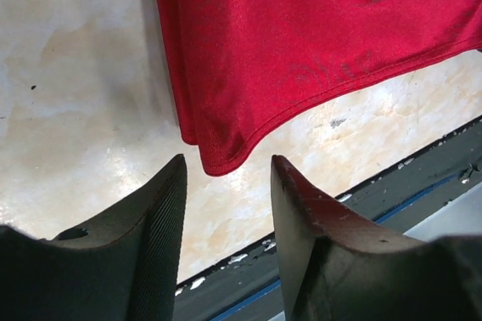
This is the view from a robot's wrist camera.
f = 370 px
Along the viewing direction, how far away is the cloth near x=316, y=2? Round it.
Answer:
approximately 16 cm
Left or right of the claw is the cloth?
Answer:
right
